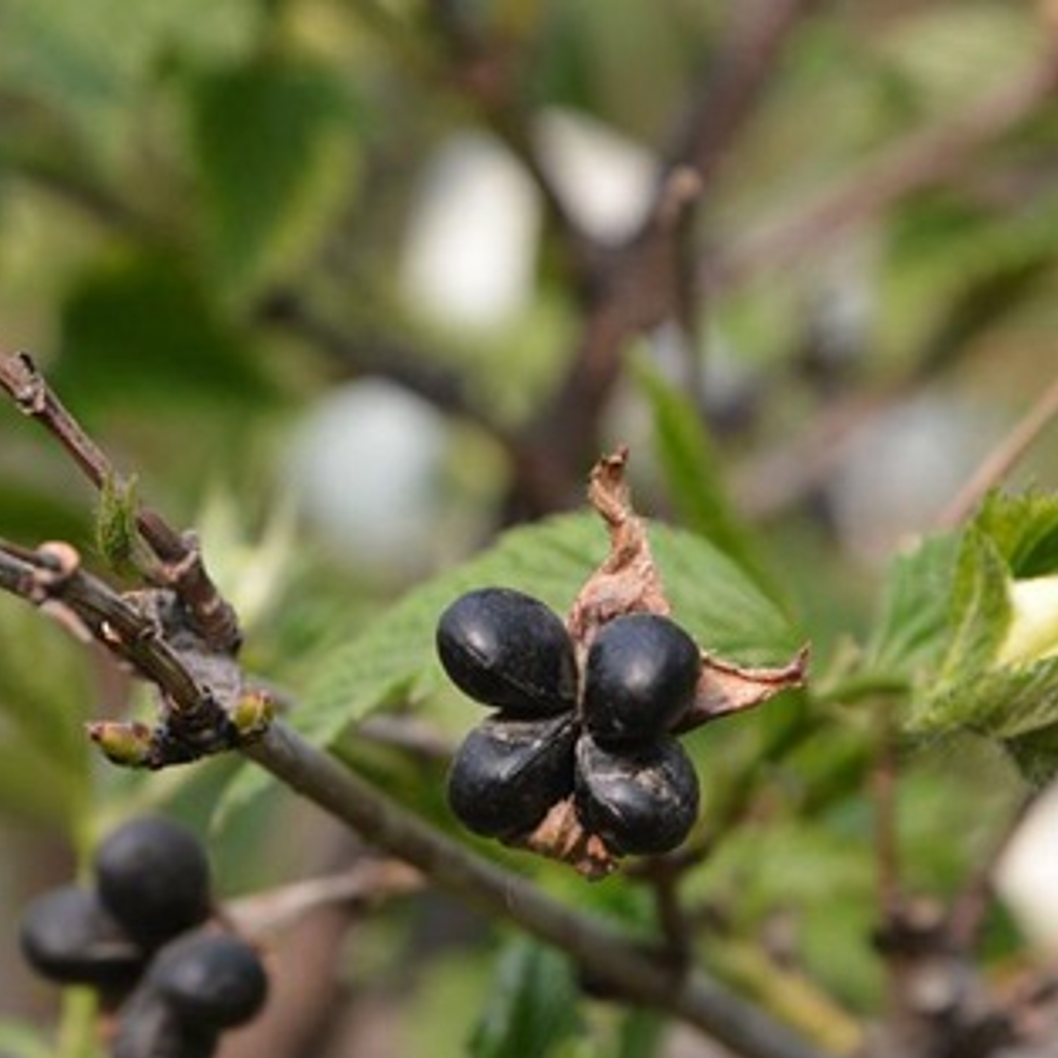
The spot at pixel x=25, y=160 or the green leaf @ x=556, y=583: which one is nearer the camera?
green leaf @ x=556, y=583

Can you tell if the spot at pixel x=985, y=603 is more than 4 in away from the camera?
yes

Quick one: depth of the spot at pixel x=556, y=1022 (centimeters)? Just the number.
26.3

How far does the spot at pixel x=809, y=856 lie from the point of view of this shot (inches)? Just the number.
11.4

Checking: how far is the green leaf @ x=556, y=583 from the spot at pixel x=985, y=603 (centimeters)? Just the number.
3.0

